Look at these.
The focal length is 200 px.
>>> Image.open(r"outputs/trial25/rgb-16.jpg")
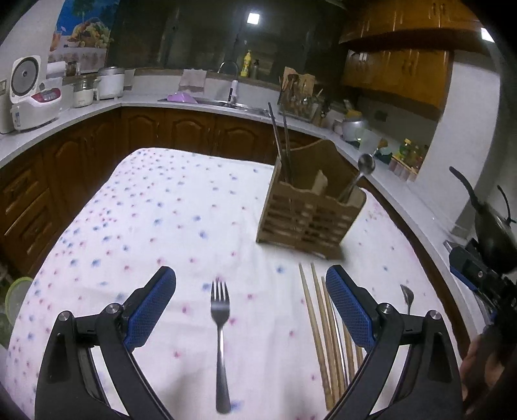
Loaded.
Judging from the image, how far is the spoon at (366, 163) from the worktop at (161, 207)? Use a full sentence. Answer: Measured point to point, the spoon at (366, 163) and the worktop at (161, 207) are 36.7 centimetres apart.
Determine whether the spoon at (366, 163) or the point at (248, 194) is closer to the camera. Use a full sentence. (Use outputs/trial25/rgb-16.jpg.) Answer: The spoon at (366, 163) and the point at (248, 194) differ in depth, and the closer of them is the spoon at (366, 163).
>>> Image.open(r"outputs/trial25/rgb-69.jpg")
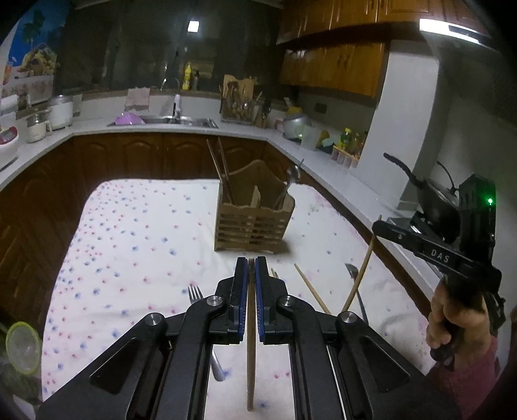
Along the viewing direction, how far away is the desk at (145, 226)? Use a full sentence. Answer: From where the picture was taken, the desk at (145, 226) is about 42.1 centimetres away.
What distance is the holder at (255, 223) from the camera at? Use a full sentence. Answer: The estimated depth of the holder at (255, 223) from the camera is 39.2 centimetres.
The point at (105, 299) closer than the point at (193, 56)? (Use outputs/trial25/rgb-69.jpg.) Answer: yes
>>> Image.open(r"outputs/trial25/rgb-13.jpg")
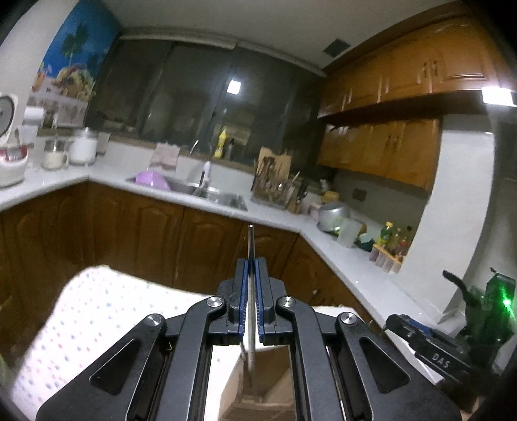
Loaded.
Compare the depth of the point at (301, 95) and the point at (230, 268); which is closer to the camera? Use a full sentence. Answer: Of the point at (301, 95) and the point at (230, 268), nearest the camera position is the point at (230, 268).
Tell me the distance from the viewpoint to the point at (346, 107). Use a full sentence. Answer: The depth of the point at (346, 107) is 118.5 centimetres.
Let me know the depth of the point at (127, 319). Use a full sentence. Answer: The depth at the point at (127, 319) is 30.6 centimetres.
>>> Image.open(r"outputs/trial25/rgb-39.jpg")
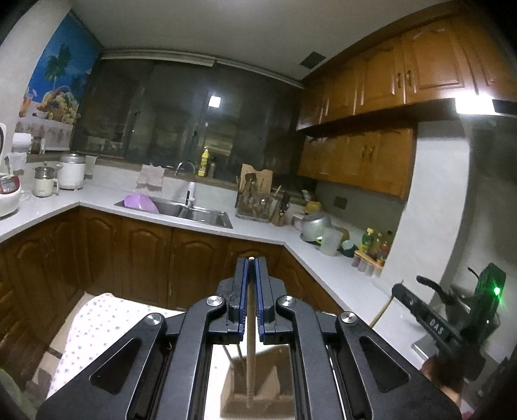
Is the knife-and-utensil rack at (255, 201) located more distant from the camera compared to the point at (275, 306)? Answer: yes
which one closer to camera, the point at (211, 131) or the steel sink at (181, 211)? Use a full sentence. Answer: Of the point at (211, 131) and the steel sink at (181, 211), the camera is closer to the steel sink at (181, 211).
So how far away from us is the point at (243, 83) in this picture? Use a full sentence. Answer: The estimated depth of the point at (243, 83) from the camera is 168.3 centimetres.
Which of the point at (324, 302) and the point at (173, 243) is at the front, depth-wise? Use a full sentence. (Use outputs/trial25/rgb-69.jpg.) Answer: Comparing how far the point at (324, 302) and the point at (173, 243) are from the camera, the nearer is the point at (324, 302).
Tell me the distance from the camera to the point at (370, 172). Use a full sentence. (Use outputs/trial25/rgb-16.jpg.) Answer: The point at (370, 172) appears at a camera distance of 27.8 centimetres.
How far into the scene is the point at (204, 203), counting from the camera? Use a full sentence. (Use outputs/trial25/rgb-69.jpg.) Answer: The distance from the camera to the point at (204, 203) comes out to 55.1 centimetres.
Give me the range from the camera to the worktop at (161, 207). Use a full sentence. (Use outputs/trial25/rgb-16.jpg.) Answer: In camera coordinates, the worktop at (161, 207) has a depth of 34.4 centimetres.
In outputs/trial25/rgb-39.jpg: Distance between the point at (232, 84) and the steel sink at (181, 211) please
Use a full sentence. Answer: The real-world distance between the point at (232, 84) and the steel sink at (181, 211) is approximately 132.8 centimetres.
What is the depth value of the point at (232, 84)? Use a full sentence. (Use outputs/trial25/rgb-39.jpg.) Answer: In camera coordinates, the point at (232, 84) has a depth of 166.6 centimetres.
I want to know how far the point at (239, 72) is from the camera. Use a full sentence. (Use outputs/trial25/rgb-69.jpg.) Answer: The point at (239, 72) sits 158.9 centimetres from the camera.
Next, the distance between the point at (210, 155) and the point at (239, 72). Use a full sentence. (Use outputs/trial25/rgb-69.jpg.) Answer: The segment joining the point at (210, 155) and the point at (239, 72) has a length of 101.2 centimetres.
